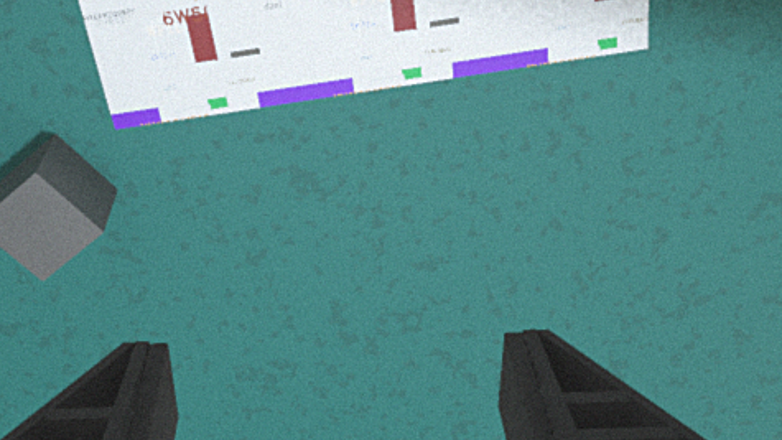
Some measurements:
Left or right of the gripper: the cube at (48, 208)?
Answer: left
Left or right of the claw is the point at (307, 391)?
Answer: left
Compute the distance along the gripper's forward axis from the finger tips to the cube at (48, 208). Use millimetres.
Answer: 200 mm
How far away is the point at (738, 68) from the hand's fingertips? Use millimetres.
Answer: 299 mm
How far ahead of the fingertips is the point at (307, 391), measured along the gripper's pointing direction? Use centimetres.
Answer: 23.2 cm
